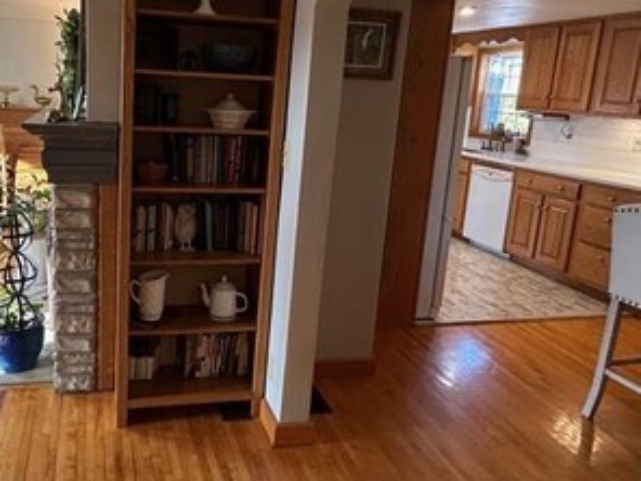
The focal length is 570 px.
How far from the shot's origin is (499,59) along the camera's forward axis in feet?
21.7

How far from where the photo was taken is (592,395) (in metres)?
3.14

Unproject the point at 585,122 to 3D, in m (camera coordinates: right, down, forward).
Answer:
(2.28, -1.09, 5.67)

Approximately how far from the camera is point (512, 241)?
561 centimetres

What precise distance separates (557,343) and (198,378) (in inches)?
94.7

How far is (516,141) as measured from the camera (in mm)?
6317

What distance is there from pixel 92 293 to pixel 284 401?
102 cm

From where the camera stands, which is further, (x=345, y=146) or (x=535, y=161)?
(x=535, y=161)

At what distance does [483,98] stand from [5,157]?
17.1 ft

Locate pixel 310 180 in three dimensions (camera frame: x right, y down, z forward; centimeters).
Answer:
(-6, -24, 229)

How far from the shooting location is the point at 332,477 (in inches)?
94.1

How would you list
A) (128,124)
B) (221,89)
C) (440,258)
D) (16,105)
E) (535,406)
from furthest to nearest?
(16,105) → (440,258) → (535,406) → (221,89) → (128,124)

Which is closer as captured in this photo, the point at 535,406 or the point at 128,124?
the point at 128,124

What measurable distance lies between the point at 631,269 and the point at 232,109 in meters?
1.94

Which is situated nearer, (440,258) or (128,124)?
(128,124)

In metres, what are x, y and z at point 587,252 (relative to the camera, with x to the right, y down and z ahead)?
(1.95, 0.06, 4.87)

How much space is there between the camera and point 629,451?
9.53 ft

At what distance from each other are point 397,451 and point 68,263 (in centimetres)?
169

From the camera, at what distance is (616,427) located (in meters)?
3.09

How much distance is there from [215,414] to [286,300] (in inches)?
28.0

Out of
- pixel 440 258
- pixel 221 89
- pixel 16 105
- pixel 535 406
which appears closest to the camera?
pixel 221 89

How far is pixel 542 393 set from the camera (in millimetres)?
3329

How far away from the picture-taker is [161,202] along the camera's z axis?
2492 millimetres
